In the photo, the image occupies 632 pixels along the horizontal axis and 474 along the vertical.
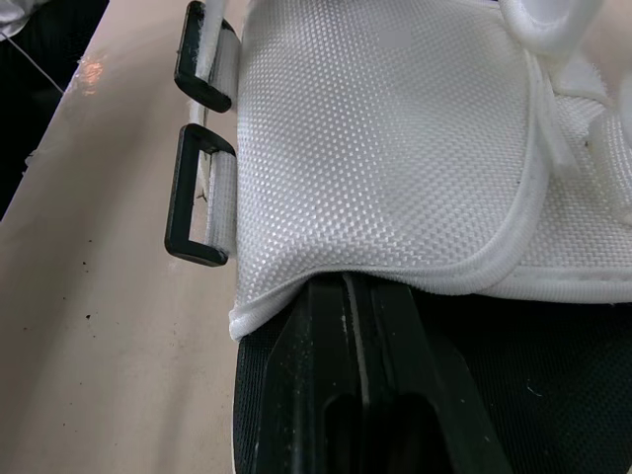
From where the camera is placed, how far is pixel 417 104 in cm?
8.9

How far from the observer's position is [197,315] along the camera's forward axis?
13.1 centimetres

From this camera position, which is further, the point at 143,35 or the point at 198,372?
the point at 143,35

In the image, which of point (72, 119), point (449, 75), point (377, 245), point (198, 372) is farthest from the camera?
point (72, 119)

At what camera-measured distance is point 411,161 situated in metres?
0.08

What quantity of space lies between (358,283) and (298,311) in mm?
12

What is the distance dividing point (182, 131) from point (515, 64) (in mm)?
85

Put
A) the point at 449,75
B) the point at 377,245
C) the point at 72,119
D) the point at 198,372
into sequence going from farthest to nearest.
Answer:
the point at 72,119
the point at 198,372
the point at 449,75
the point at 377,245

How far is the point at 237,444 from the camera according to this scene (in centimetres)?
9.6

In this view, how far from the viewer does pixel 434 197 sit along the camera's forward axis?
0.249ft

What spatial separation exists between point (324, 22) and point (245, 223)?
57mm

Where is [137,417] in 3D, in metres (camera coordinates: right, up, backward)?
(-0.052, -0.053, -0.115)

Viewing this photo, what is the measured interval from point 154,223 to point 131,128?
0.08 metres

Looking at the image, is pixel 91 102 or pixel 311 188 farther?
pixel 91 102

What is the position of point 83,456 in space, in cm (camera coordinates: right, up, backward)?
(-6.6, -6.3, -11.1)

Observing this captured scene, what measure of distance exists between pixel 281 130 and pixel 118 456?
100 millimetres

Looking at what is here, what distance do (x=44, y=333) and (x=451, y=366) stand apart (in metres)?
0.14

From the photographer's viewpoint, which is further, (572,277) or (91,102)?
(91,102)

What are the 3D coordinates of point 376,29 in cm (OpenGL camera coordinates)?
(1.6, 5.3, -9.9)

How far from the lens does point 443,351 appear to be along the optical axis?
0.06 metres

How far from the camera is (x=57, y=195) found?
18.8 cm

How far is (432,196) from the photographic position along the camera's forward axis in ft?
0.25

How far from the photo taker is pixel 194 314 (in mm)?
132
